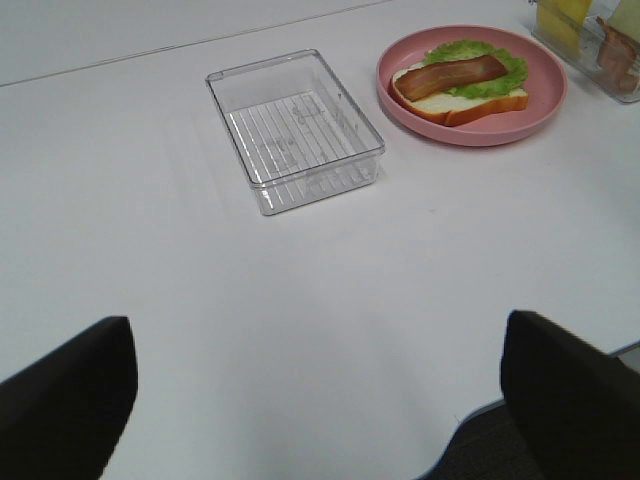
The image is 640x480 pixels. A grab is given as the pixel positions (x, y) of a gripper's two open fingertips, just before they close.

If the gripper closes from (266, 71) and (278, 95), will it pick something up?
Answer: Yes

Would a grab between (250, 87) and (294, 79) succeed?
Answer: No

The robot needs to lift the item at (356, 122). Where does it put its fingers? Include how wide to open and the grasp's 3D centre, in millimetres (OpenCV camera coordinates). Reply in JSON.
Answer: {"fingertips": [[321, 114], [355, 96]], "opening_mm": 49, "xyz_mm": [23, -125, 550]}

